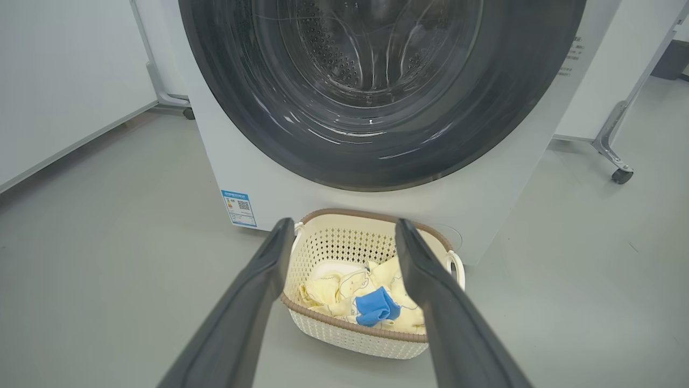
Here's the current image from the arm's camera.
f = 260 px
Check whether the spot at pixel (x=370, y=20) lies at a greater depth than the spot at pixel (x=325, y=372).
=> no
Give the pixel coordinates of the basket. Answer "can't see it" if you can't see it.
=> (x=344, y=337)
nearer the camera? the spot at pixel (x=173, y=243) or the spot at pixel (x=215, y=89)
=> the spot at pixel (x=215, y=89)
